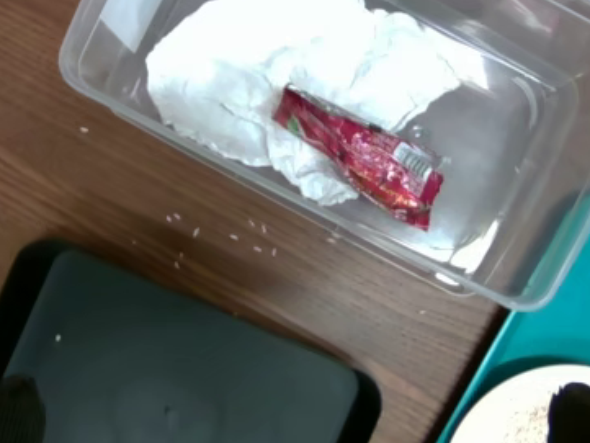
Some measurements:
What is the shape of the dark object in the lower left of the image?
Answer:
It appears rectangular with rounded corners.
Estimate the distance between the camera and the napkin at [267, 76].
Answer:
~37.8 cm
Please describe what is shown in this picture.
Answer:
The picture shows a wooden surface with scattered white grains, a clear plastic container holding crumpled white paper and a shiny red wrapper, a dark tray-like object, and part of a white dish on a turquoise surface.
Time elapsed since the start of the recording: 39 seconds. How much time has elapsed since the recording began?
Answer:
39 seconds.
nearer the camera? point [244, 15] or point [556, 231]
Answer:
point [556, 231]
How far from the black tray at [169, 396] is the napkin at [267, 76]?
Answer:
~24.7 cm
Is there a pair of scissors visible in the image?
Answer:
No, there is not.
